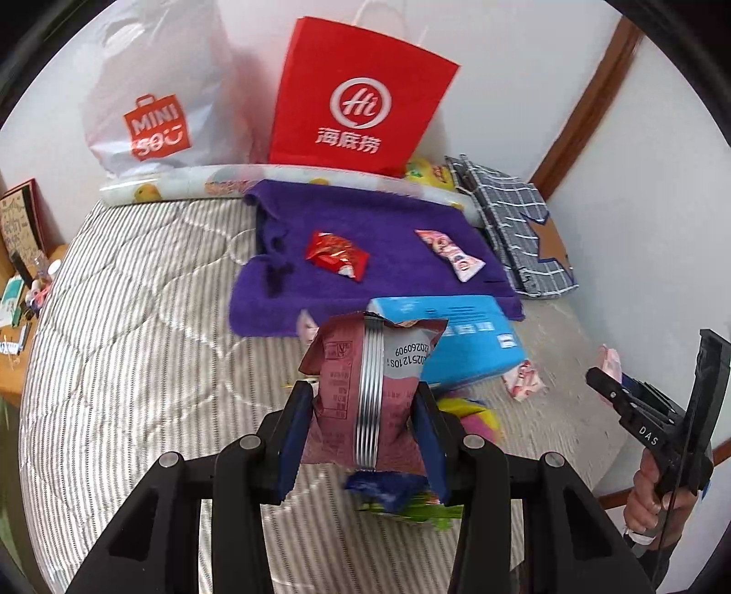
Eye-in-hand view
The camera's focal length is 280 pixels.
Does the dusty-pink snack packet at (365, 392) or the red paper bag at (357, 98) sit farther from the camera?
red paper bag

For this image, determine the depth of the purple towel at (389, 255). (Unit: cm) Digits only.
36.1

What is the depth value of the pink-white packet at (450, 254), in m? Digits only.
0.366

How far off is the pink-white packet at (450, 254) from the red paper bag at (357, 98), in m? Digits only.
0.262

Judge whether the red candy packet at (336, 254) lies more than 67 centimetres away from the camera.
Nope

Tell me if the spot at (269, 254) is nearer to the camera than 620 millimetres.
Yep

